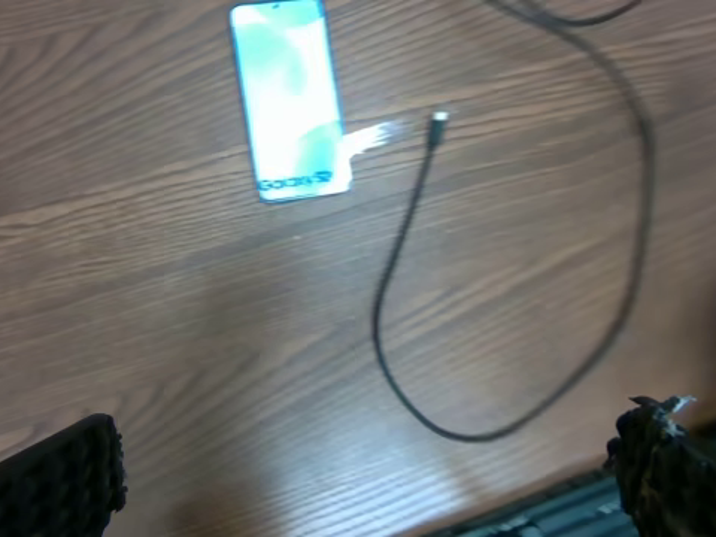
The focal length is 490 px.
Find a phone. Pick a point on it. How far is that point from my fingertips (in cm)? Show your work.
Where the fingertips would meet: at (351, 440), depth ≈ 9.5 cm
Phone: at (281, 29), depth ≈ 38.6 cm
Ahead = object depth − fingertip depth = 38.6 − 9.5 = 29.1 cm
Right of the fingertips ≈ -5.9 cm
Down from the fingertips ≈ -22.6 cm
Total distance = √(ahead² + right² + down²) = √(29.1² + (-5.9)² + (-22.6)²) = 37.3 cm
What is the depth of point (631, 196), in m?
0.442
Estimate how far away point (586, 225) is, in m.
0.437
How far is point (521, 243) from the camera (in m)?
0.430
